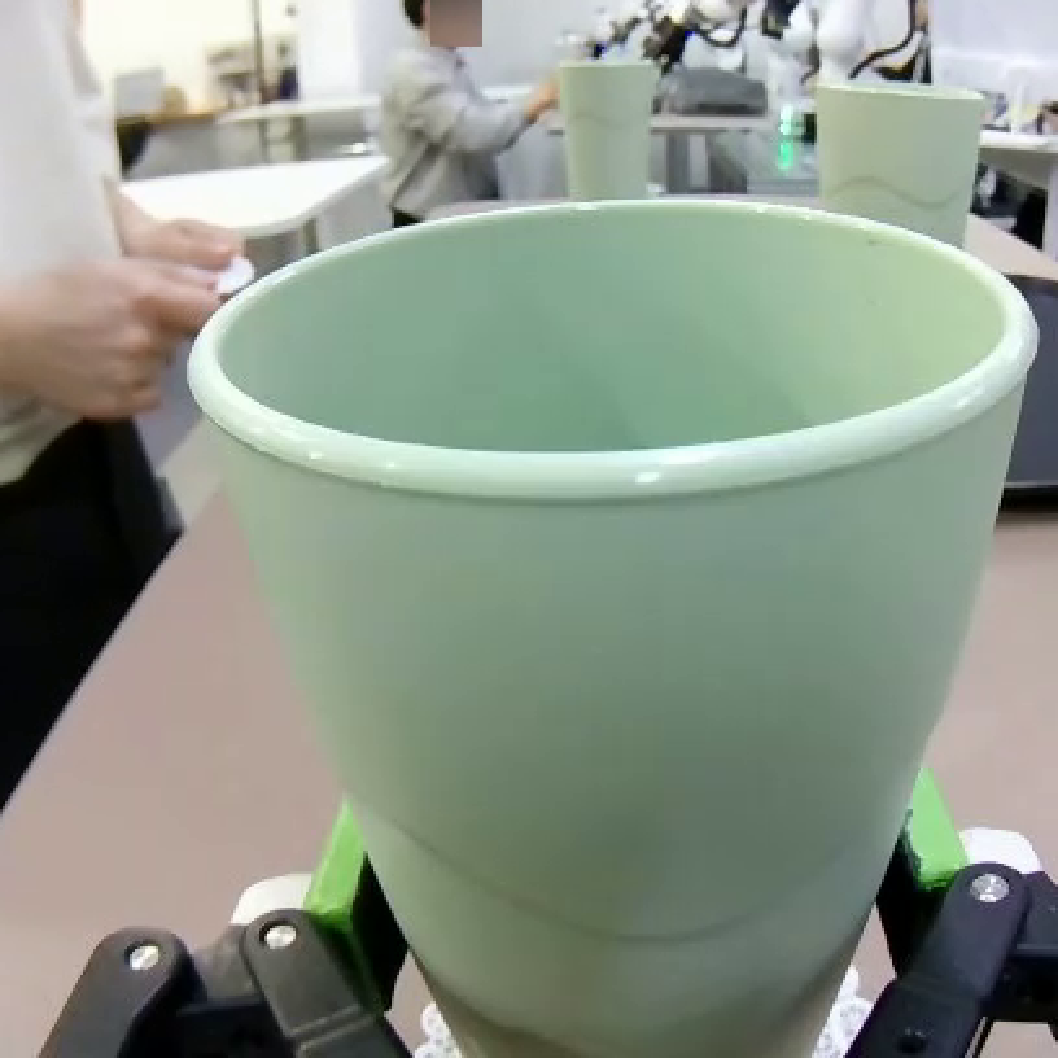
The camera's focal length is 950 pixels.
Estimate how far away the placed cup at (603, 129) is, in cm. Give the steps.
Physical size ~ 7.3 cm
Edges: (566, 129), (649, 129)
Apparent size = 649 - 566 = 83 px
Depth = focal length * physical size / apparent size = 950 * 7.3 / 83 = 83.6 cm
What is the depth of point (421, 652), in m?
0.066
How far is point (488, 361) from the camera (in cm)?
12.2
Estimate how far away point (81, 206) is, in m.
0.519
